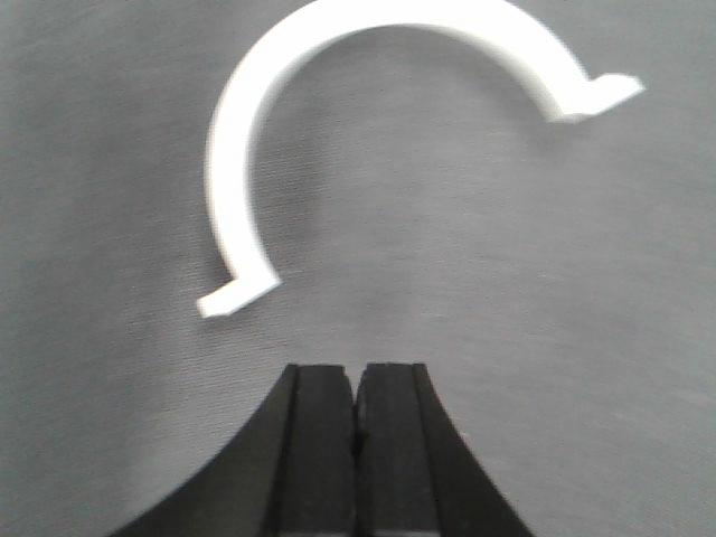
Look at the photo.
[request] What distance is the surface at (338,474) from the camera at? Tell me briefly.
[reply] The distance between the lens and the surface at (338,474) is 78 mm.
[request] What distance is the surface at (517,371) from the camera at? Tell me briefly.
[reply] The distance between the lens and the surface at (517,371) is 245 mm.
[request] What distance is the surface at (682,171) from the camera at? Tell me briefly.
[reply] The distance between the lens and the surface at (682,171) is 262 mm.
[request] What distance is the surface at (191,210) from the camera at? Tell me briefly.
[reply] The distance between the lens and the surface at (191,210) is 239 mm.
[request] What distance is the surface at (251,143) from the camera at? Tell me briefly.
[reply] The distance between the lens and the surface at (251,143) is 243 mm.
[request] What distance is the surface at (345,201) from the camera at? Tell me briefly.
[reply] The distance between the lens and the surface at (345,201) is 244 mm.
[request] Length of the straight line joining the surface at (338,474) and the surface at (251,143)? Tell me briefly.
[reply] Between the surface at (338,474) and the surface at (251,143), the distance is 186 mm.
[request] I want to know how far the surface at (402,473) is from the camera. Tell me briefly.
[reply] Seen from the camera, the surface at (402,473) lies at a depth of 77 mm.
